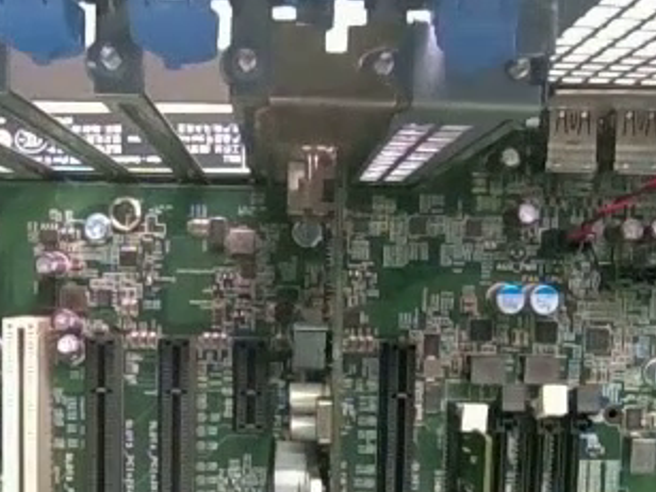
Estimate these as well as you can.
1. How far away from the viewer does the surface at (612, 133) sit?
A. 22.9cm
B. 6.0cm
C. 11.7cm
A.
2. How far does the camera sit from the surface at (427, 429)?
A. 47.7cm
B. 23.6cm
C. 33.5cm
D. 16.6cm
B.
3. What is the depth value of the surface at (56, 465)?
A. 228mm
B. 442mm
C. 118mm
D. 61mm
A.
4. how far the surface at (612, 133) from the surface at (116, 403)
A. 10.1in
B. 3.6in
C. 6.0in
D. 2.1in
C.
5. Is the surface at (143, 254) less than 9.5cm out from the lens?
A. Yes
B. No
B.
